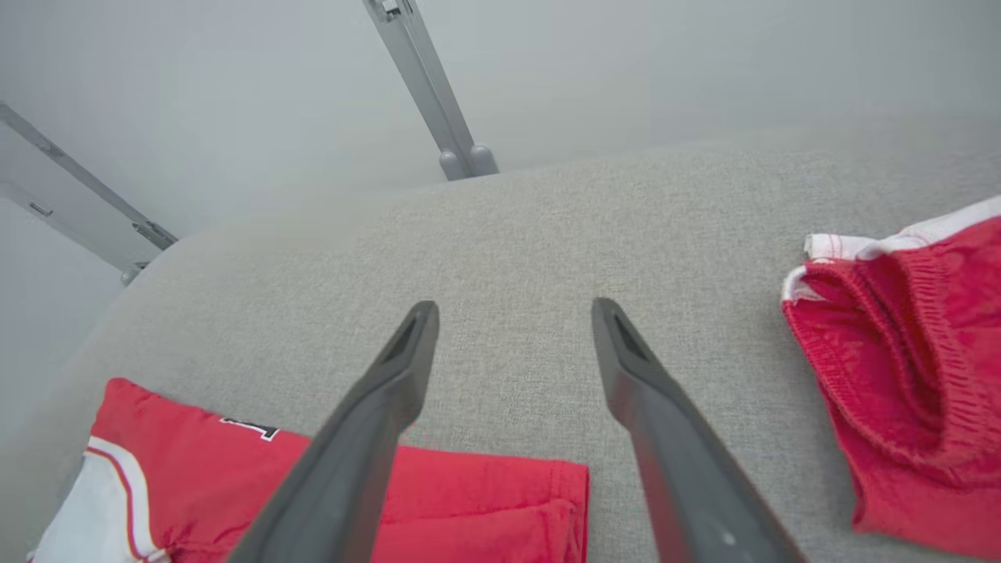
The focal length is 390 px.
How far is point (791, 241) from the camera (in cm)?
25.6
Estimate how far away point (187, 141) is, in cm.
84.0
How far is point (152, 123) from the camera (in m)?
0.81
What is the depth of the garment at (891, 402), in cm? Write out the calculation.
Actual size ~ 12.6 cm
Edges: (891, 236), (891, 534)
Apparent size = 534 - 236 = 298 px
Depth = focal length * actual size / apparent size = 390 * 12.6 / 298 = 16.5 cm
